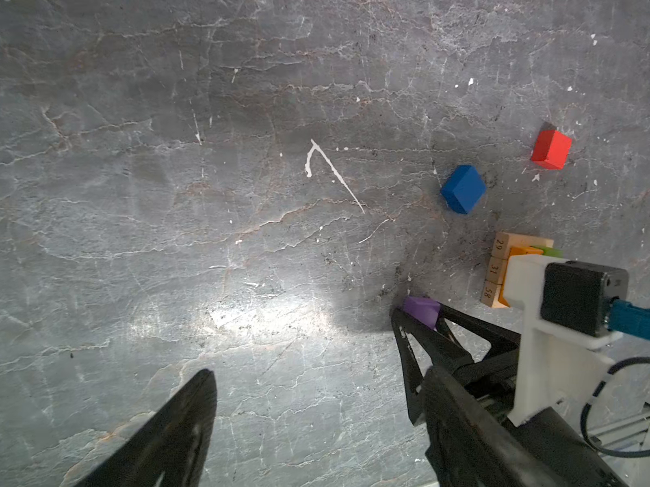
1. With y measured upward from the image's bottom edge, which of the red wooden cube near (551, 149) or the partly built tower near (497, 270) comes first when sorting by y descending?
the red wooden cube
2. Once the photo is flipped left to right, which side of the frame holds the partly built tower near (497, 270), left or right?
left
3. Were the partly built tower near (497, 270) exchanged with an item placed at the very middle of the picture, in which direction, right or left, would the partly built tower near (497, 270) be carried?
left
4. If the blue wooden cube near (462, 187) were shoved to the left across the picture, would it head toward the middle or the edge?
the middle
5. Suppose the image is mirrored top-to-bottom; is the partly built tower near (497, 270) then positioned lower in it than the blue wooden cube near (462, 187)?
no
